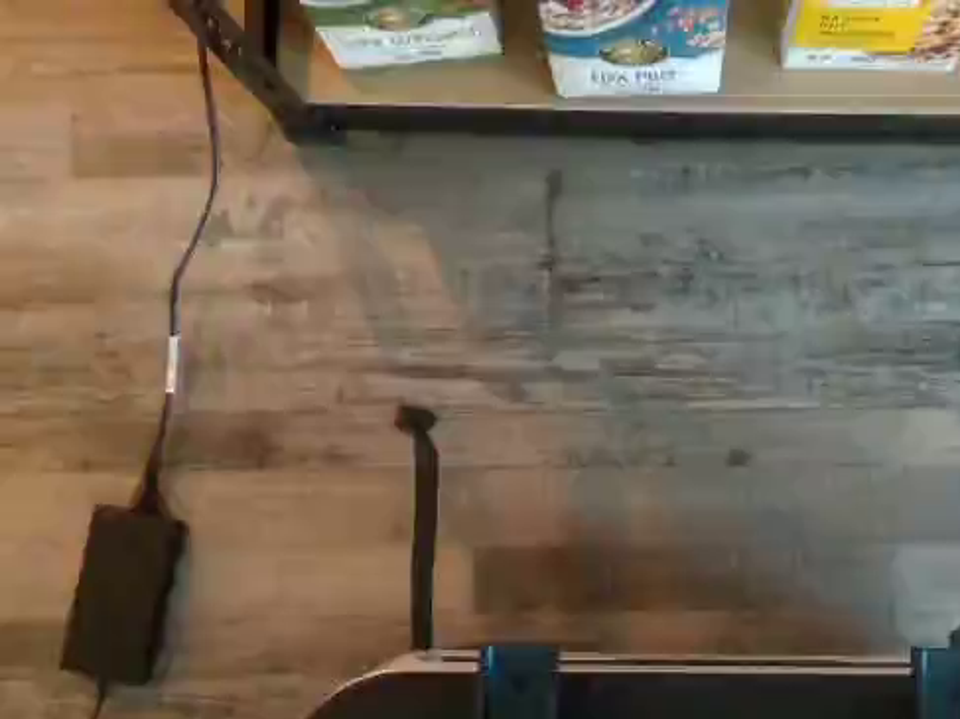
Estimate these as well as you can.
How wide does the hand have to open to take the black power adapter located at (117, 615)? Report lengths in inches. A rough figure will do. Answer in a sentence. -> Measured across, the black power adapter located at (117, 615) comes to 3 inches.
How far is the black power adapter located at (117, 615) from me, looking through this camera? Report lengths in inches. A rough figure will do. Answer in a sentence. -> The range from the camera to the black power adapter located at (117, 615) is 39 inches.
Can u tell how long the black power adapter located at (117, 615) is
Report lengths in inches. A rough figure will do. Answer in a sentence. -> The longest measurement of the black power adapter located at (117, 615) is around 6 inches.
